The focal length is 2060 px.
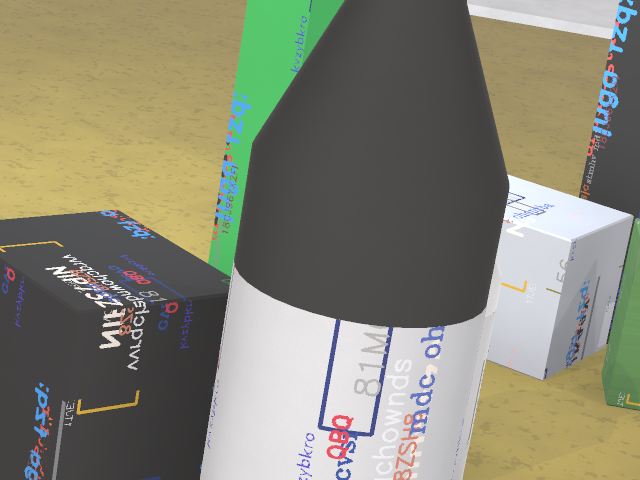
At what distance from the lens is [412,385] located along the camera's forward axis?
1.917 ft

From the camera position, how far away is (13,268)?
2.080 ft

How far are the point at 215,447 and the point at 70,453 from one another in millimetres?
46

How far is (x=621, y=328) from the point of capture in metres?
0.949

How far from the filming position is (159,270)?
0.652m

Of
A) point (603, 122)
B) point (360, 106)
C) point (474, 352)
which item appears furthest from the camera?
point (603, 122)

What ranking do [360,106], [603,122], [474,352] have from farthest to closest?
[603,122], [474,352], [360,106]

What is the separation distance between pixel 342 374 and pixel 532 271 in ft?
1.304

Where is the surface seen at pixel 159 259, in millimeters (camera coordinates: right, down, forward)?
(-52, 6, 662)

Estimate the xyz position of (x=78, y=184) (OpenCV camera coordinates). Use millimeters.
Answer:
(-135, -31, 1147)

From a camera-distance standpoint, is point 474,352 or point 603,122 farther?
point 603,122

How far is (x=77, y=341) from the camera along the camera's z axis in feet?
2.004

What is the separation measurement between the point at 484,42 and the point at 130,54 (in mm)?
352

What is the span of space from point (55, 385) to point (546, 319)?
392mm

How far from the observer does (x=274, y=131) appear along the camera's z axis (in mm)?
584

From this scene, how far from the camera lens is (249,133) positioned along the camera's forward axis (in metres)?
0.979

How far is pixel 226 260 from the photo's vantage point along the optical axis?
100.0 cm

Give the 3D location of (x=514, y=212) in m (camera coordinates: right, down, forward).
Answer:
(0.093, -0.013, 0.979)

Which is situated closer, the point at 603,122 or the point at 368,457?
the point at 368,457

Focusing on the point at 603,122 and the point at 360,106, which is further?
the point at 603,122

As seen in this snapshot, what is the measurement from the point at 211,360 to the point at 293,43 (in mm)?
335

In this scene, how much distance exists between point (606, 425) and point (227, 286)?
334 mm

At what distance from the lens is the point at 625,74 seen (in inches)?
39.69
